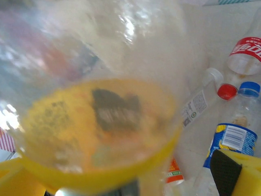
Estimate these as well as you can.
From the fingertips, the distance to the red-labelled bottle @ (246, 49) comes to 33.3 centimeters.
